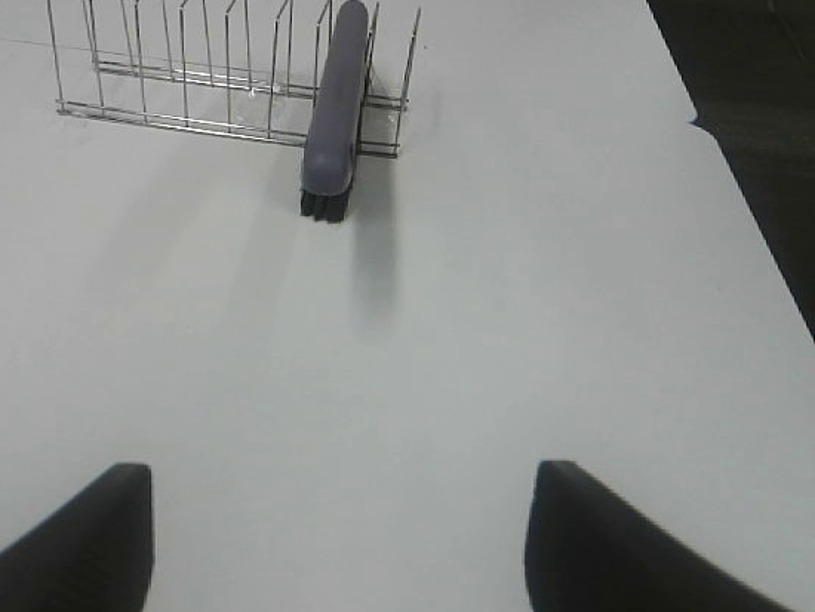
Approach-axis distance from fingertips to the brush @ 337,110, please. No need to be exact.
39 cm
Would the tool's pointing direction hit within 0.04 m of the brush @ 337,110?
yes
